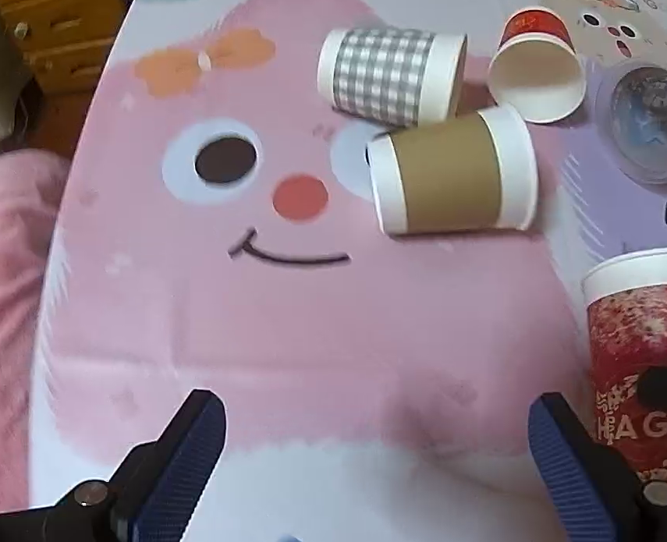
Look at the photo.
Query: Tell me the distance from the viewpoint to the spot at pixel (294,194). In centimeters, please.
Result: 29.3 centimeters
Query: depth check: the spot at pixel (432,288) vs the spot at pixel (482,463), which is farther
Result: the spot at pixel (432,288)
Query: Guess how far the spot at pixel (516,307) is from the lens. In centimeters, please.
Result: 26.8 centimeters
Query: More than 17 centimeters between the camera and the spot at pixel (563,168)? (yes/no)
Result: yes
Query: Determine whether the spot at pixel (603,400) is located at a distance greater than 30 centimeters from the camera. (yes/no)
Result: no
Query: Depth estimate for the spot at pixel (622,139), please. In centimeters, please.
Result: 32.3 centimeters
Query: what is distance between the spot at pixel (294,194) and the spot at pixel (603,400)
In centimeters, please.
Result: 21.3 centimeters
